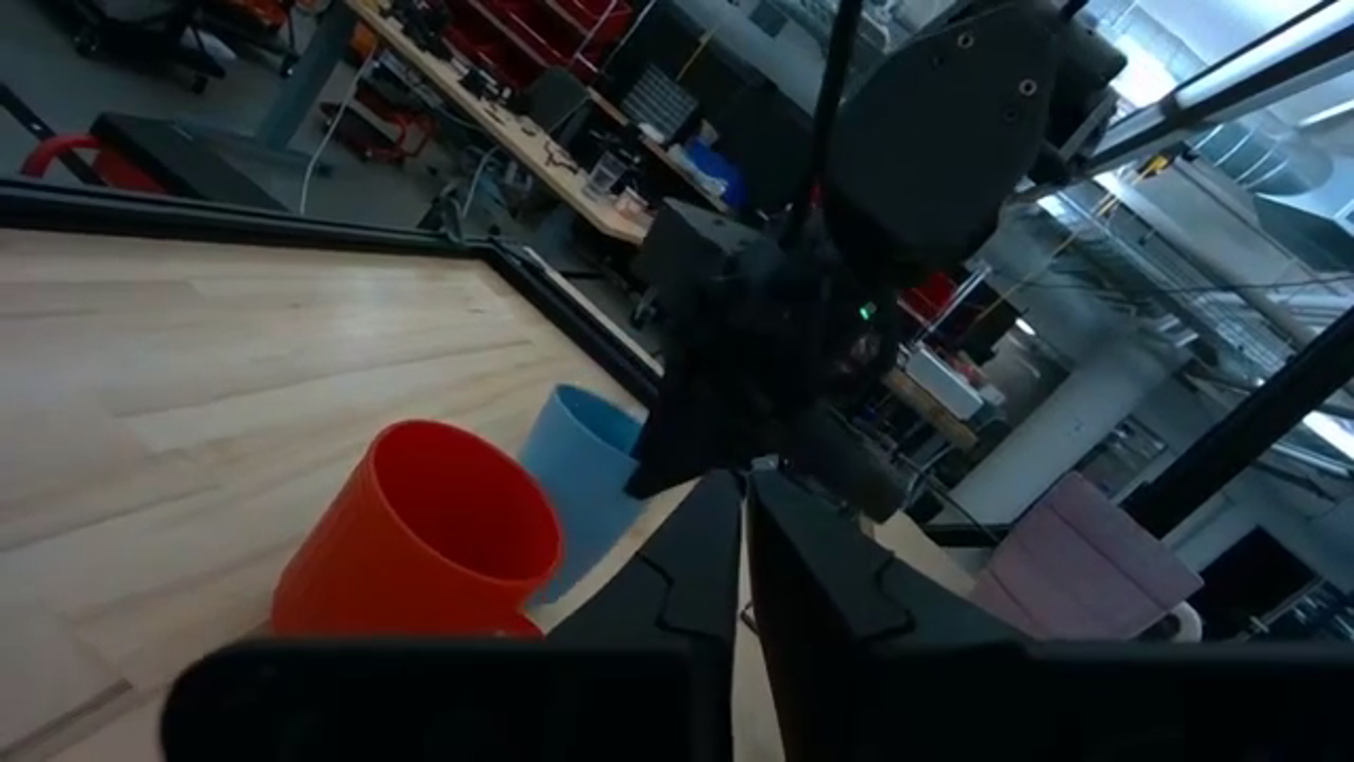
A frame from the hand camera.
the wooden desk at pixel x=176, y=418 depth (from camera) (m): 0.319
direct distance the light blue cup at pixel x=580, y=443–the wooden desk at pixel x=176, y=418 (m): 0.189
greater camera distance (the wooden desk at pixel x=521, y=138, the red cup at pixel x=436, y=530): wooden desk
